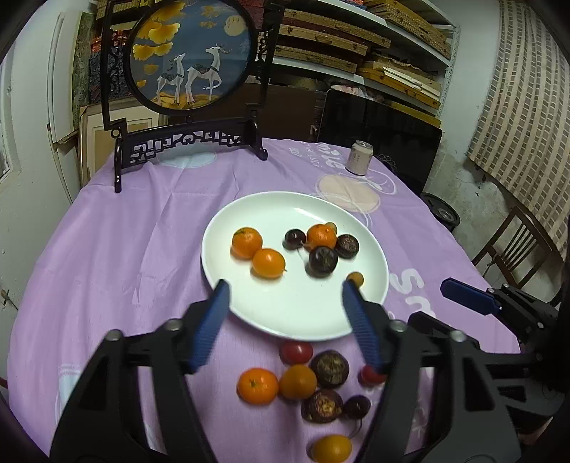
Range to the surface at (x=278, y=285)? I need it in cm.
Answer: It's roughly 27 cm from the lens.
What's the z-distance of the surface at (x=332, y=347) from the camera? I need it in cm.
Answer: Somewhere near 22 cm.
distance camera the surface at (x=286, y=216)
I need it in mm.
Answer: The depth is 368 mm.
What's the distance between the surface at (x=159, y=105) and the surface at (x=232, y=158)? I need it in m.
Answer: Around 0.24 m.
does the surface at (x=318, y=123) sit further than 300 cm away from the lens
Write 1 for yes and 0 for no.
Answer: 0
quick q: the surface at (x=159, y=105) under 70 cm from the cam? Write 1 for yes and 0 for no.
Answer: 1
